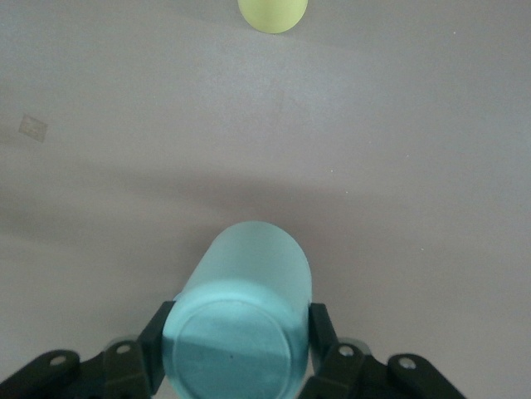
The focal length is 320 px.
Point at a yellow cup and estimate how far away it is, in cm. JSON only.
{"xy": [268, 16], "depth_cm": 31.1}
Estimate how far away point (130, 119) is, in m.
0.371
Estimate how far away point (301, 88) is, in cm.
36.3
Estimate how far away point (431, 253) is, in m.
0.404
